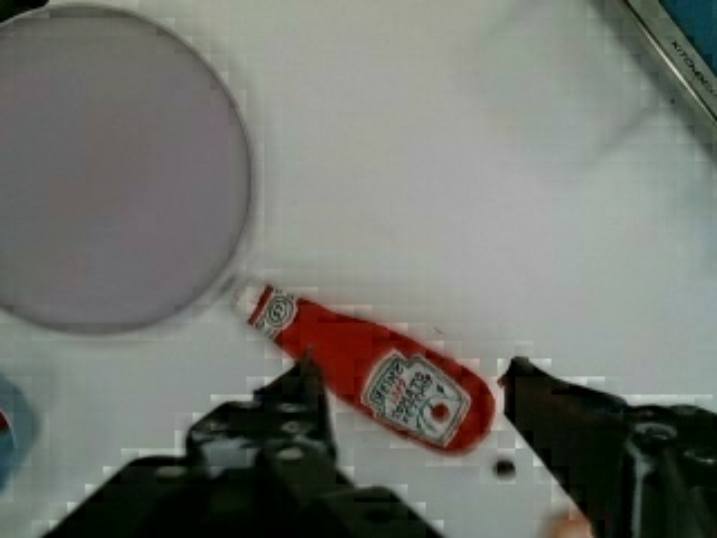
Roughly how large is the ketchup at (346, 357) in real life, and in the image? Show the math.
Actual span ≈ 20.5 cm
Opposite edges: (238, 303), (486, 427)
Apparent span = √((486 - 238)² + (427 - 303)²) = 277 px
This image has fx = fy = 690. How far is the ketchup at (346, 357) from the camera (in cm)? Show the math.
Depth = focal length · actual span / apparent span = 690 · 20.5 / 277 = 51.1 cm
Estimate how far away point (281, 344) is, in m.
0.526
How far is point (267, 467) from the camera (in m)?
0.106
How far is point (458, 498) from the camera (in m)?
0.537
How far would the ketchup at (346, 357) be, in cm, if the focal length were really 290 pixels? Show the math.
Depth = focal length · actual span / apparent span = 290 · 20.5 / 277 = 21.5 cm
